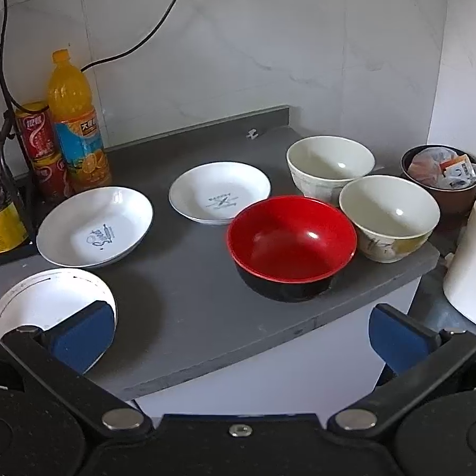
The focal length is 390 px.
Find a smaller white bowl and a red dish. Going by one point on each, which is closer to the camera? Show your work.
Smaller white bowl: at (322, 162), depth ~ 72.9 cm
Red dish: at (289, 239), depth ~ 57.2 cm
Depths: 57.2 < 72.9
Closer: red dish
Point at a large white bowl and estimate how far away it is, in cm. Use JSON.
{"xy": [393, 212], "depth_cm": 60.5}
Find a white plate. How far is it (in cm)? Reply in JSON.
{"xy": [210, 193], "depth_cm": 71.5}
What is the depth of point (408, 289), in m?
0.59
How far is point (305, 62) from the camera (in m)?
0.87
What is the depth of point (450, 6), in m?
0.92
